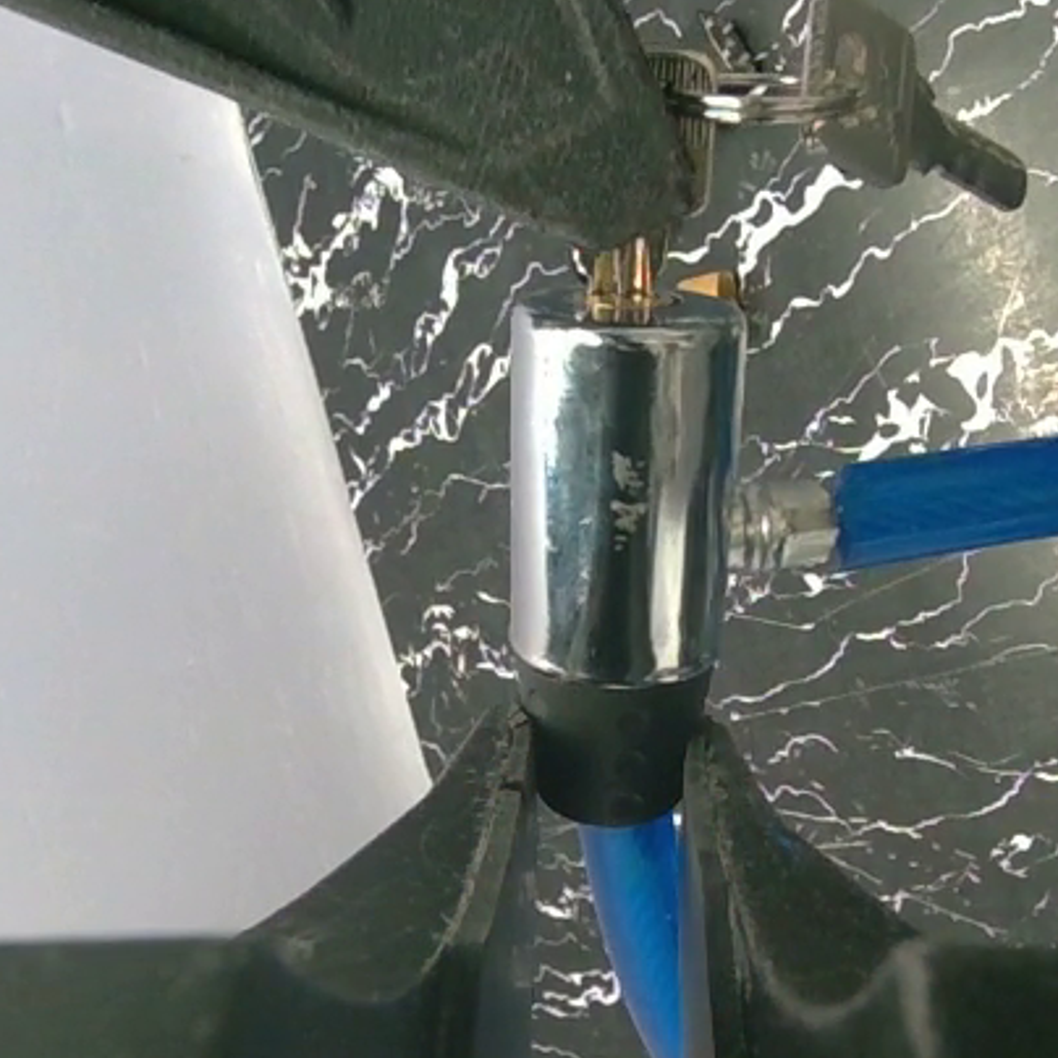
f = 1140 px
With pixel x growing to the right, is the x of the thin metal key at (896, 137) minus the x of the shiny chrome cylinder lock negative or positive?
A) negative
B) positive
B
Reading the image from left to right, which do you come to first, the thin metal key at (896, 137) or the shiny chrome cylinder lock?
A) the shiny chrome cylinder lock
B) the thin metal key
A
